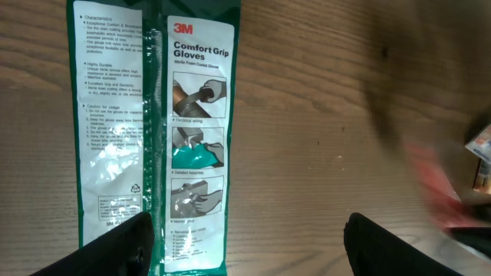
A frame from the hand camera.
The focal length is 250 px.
From the wrist camera's point of view, how high or low is the packet at [154, 47] relative to the gripper's aim, in mm?
up: 49 mm
How far should I advance the hand so its fingertips are level with the packet at [154, 47], in mm?
148 mm
Say whether the arm needs to shift left or right to align with the packet at [154, 47].
left
